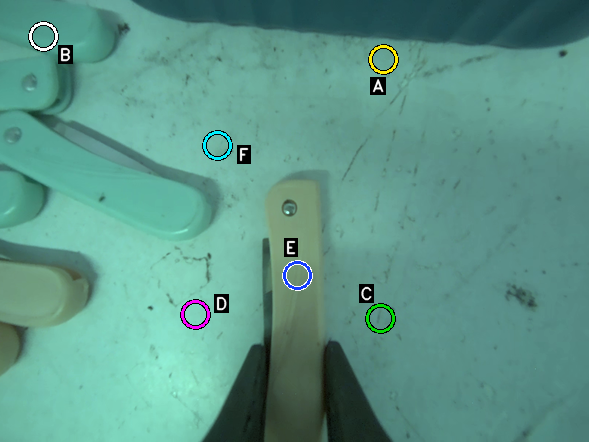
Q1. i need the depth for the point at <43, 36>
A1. approximately 0.103 m

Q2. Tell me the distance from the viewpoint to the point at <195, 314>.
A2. approximately 0.102 m

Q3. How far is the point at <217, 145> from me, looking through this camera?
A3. approximately 0.107 m

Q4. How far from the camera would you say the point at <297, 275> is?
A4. approximately 0.091 m

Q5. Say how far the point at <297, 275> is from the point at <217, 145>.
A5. approximately 0.062 m

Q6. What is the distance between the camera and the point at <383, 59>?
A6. approximately 0.108 m

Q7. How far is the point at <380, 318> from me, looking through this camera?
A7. approximately 0.100 m

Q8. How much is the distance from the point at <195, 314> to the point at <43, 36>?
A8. approximately 0.127 m

